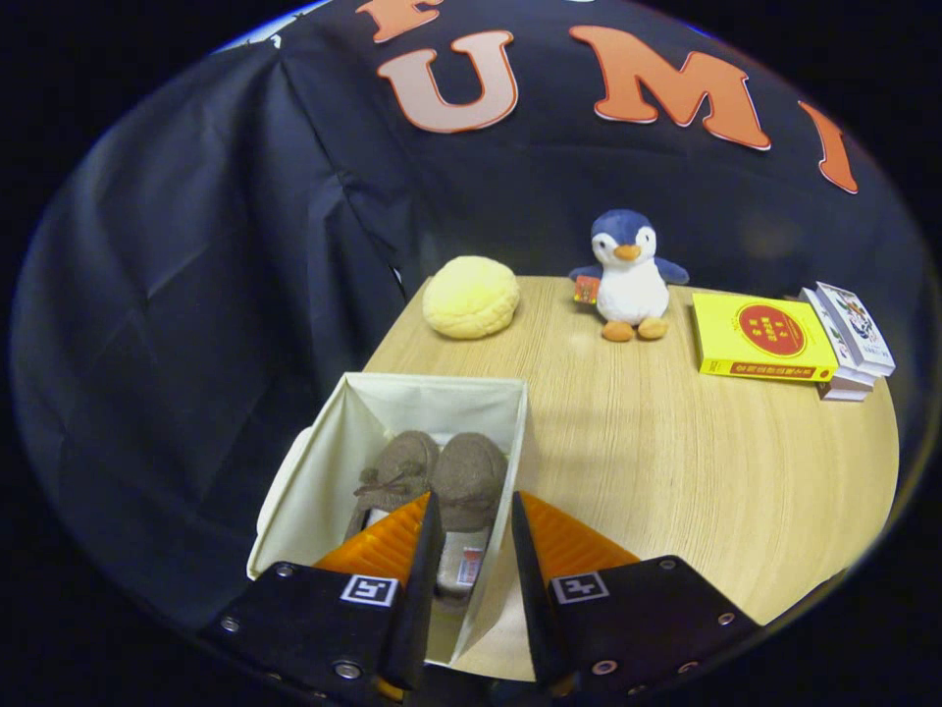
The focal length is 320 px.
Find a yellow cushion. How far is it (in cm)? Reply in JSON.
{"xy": [471, 297], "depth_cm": 47.7}
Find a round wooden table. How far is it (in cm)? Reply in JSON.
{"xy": [673, 462], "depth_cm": 32.5}
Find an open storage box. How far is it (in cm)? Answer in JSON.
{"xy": [310, 481], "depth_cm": 25.0}
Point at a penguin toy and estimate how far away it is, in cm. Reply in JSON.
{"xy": [628, 275], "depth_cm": 42.5}
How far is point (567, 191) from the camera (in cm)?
53.3
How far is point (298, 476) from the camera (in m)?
0.239
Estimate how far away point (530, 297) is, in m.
0.618
